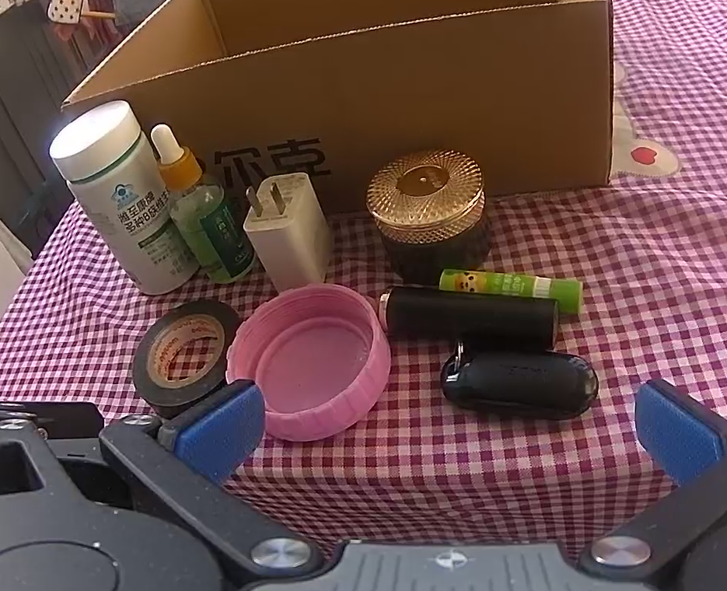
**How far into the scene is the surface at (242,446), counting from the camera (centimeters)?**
Its depth is about 12.1 cm.

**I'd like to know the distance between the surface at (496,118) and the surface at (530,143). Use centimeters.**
I get 2.3 cm.

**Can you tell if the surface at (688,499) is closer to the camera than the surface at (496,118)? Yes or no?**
yes

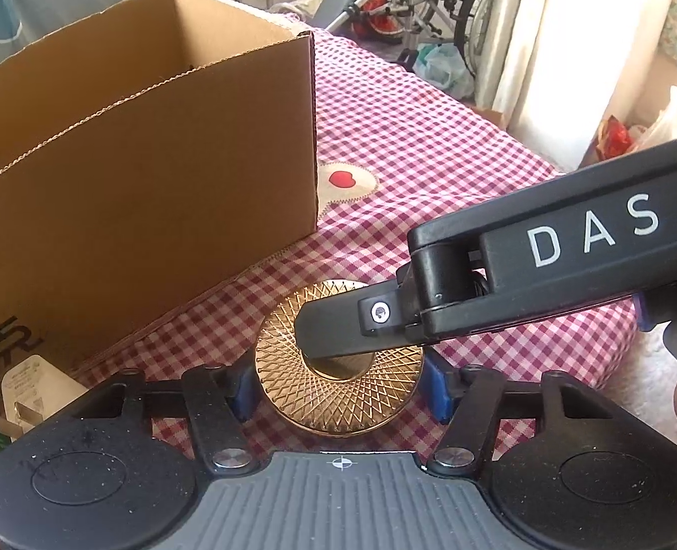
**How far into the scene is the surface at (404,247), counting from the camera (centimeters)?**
Its depth is about 20.0 cm.

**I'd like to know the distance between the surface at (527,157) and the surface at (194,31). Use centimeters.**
I get 26.0 cm.

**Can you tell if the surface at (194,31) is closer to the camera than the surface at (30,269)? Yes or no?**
no

